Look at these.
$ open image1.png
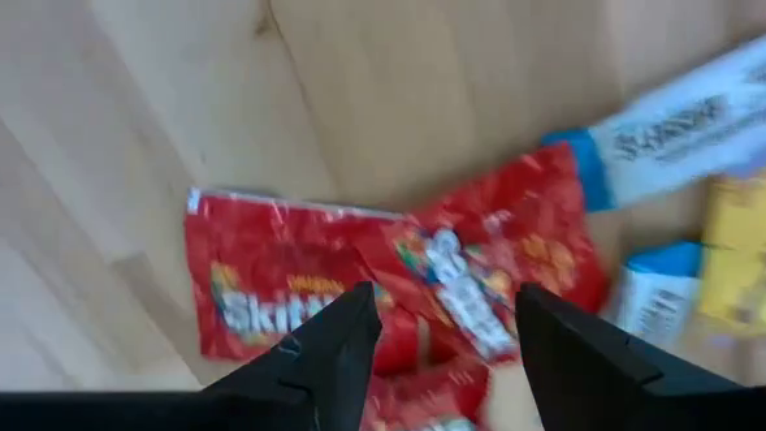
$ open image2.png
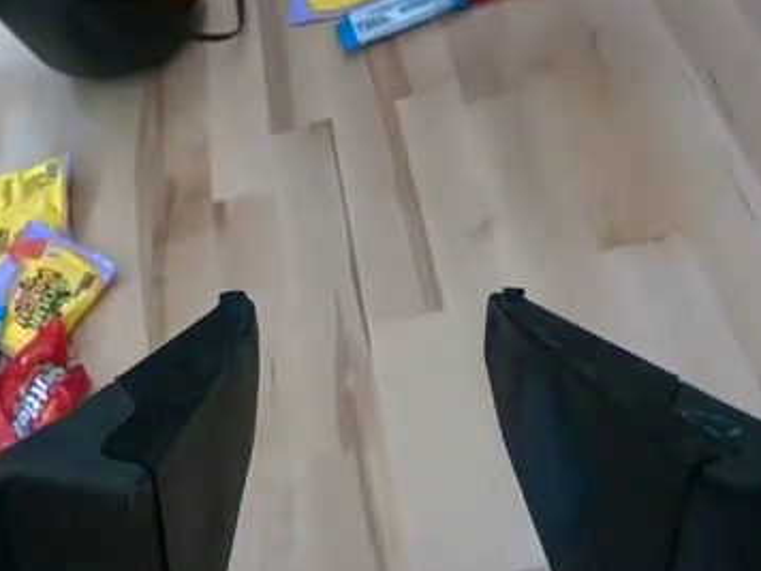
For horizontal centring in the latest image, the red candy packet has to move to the right.
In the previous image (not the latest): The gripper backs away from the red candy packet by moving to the left.
